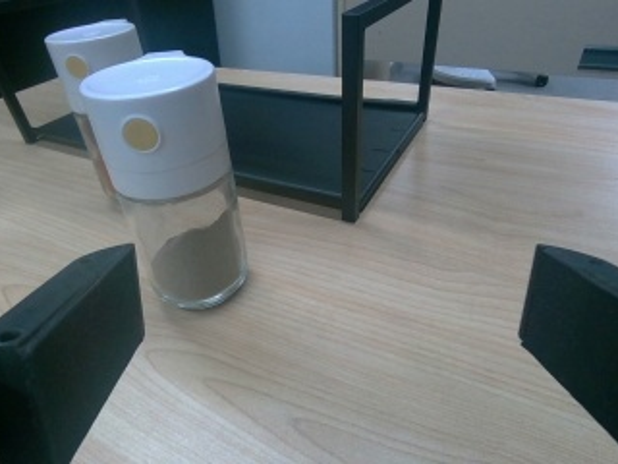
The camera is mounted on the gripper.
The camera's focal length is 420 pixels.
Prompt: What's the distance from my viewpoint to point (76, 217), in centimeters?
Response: 37.0 centimeters

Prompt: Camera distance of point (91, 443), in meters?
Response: 0.199 meters

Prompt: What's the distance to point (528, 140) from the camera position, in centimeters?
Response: 42.1 centimeters

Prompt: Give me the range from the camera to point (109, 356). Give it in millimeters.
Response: 75 millimeters

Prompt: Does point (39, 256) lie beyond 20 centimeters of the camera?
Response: Yes

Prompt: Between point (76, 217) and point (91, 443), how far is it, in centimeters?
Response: 23.1 centimeters

